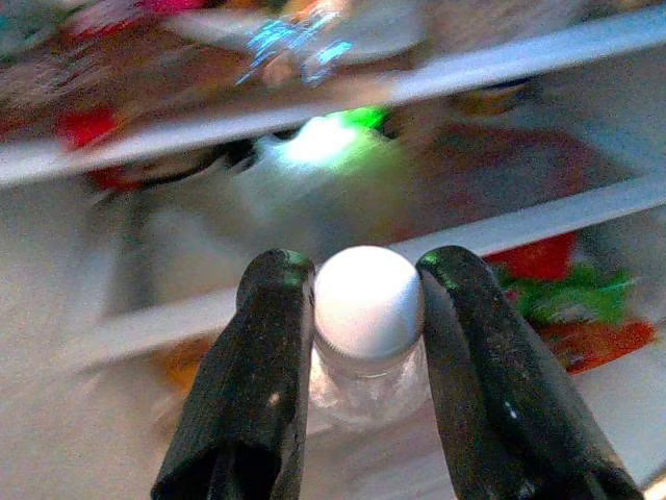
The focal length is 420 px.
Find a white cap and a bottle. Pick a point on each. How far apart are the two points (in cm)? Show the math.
White cap: at (368, 294), depth ≈ 9.2 cm
Bottle: at (368, 377), depth ≈ 9.7 cm
Difference across the image ≈ 2.0 cm
Depth difference = 9.7 − 9.2 = 0.5 cm
Distance = √(difference across the image² + depth difference²) = √(2.0² + 0.5²) = 2.1 cm
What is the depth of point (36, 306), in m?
0.282
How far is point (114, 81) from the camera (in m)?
0.189
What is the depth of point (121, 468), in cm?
29.2
